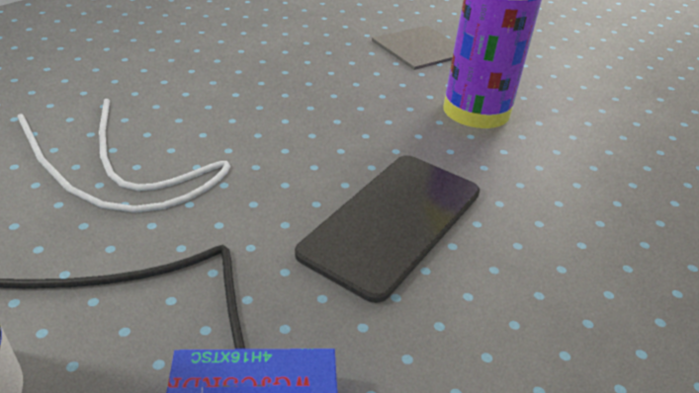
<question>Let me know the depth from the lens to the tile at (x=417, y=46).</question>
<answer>27.8 inches</answer>
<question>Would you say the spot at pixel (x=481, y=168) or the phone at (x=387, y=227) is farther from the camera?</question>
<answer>the spot at pixel (x=481, y=168)</answer>
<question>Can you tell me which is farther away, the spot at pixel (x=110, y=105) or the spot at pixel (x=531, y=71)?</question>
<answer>the spot at pixel (x=531, y=71)</answer>
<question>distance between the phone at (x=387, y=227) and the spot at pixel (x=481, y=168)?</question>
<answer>5.1 inches</answer>
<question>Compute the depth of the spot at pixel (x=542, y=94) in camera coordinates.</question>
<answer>25.4 inches</answer>
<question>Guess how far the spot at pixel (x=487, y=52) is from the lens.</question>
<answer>21.1 inches</answer>
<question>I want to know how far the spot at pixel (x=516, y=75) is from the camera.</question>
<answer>21.9 inches</answer>
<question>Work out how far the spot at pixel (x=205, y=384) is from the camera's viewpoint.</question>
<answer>12.3 inches</answer>
